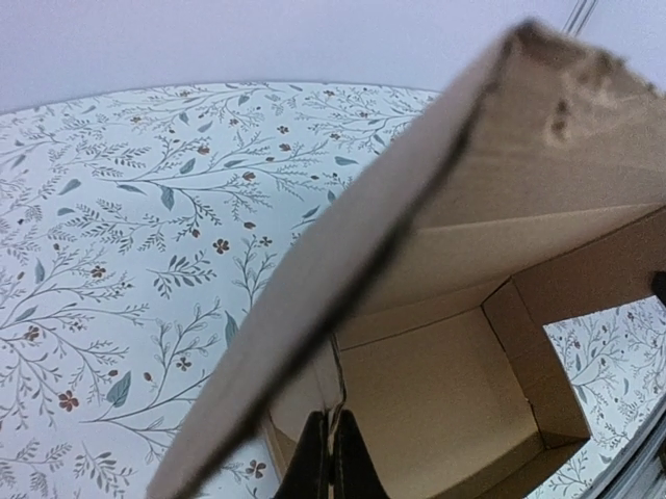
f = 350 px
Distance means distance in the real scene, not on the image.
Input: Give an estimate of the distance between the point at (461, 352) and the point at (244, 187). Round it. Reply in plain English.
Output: Straight line: 12 inches.
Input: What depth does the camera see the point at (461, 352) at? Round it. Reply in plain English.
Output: Roughly 13 inches from the viewpoint.
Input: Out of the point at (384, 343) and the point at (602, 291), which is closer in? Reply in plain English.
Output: I'd say the point at (602, 291).
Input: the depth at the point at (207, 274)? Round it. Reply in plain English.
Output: The point at (207, 274) sits about 13 inches away.
